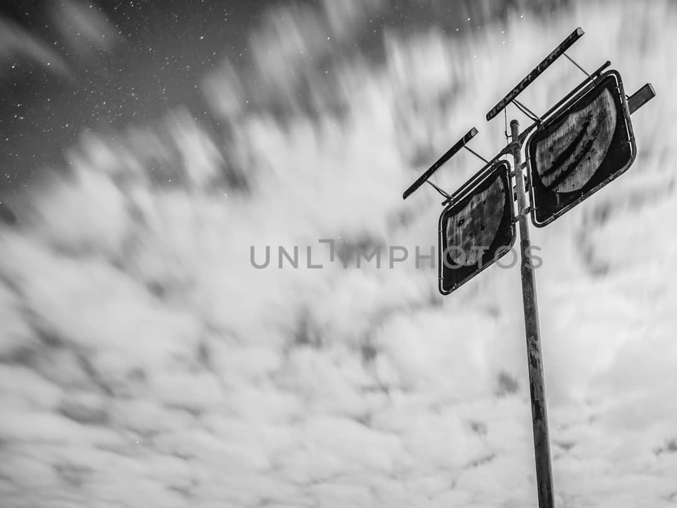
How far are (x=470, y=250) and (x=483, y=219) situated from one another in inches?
13.8

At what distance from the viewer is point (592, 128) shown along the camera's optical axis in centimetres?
304

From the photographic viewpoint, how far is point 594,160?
2.96 m

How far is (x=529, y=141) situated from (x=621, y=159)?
0.97 meters

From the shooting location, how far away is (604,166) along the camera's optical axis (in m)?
2.87

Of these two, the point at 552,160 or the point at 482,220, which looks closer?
the point at 552,160

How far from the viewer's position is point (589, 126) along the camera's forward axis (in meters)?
3.07

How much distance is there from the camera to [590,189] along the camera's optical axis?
2935mm

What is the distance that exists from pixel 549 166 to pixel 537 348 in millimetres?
1608

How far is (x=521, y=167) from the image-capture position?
368cm

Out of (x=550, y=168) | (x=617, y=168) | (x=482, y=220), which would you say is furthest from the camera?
(x=482, y=220)

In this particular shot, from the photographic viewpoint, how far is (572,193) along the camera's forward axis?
3.07 meters

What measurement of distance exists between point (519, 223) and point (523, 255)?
0.32 m

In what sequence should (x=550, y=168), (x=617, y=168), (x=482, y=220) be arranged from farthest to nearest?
(x=482, y=220) > (x=550, y=168) > (x=617, y=168)

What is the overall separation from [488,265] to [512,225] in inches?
18.3

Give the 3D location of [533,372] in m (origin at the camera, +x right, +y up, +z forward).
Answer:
(1.45, -0.88, 2.78)

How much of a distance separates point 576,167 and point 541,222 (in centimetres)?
53

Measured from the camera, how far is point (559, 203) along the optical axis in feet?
10.4

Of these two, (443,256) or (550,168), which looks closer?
(550,168)

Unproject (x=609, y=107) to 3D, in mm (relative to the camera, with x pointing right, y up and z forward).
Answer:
(2188, 1187, 2954)

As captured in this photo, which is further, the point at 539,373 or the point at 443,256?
the point at 443,256

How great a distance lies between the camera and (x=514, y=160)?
375cm

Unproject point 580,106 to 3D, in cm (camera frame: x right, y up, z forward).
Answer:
(210, 129, 322)
